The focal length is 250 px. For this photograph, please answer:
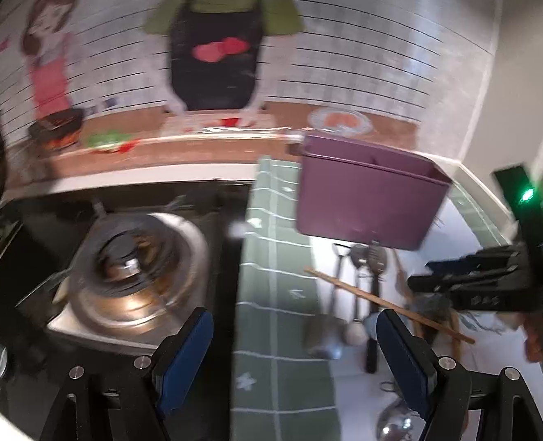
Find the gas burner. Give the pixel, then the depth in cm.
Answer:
(132,268), 22.2 cm

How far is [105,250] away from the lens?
0.780 feet

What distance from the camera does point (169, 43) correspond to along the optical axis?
12.78 inches

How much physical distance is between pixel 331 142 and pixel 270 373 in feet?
0.91

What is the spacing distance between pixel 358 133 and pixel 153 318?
447 millimetres

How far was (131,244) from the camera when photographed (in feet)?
0.78

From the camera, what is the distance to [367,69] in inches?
14.27

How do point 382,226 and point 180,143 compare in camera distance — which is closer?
point 382,226

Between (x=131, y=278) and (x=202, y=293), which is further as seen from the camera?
(x=202, y=293)

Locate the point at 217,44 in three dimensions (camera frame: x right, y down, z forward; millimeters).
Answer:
(-95, -291, 337)

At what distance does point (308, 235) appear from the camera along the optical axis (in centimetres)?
31.8

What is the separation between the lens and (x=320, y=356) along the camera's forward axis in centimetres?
19.3

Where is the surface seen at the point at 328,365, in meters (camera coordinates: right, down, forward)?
(0.047, 0.124, 0.186)

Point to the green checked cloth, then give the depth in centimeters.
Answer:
[276,284], 24.6 centimeters

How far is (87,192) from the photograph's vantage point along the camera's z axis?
0.38 m

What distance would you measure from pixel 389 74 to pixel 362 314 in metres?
0.41

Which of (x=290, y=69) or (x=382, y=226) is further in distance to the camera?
(x=290, y=69)

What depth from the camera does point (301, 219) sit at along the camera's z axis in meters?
0.31

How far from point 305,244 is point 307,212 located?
40mm
